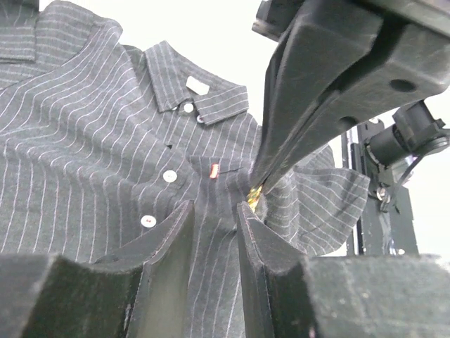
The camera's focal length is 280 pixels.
Question: Looking at the image, is the white button at (169,176) to the left or to the right of the gripper's fingertips?
Answer: left

Question: Is the straight-line distance between the gripper's fingertips and the garment at (107,149) at most 27 centimeters? True or false?
Answer: true

Question: Along the gripper's pointing axis, does a displacement of 4 centimeters leave the fingertips short of the plane level with the white button at (169,176)? True or false?
Answer: true

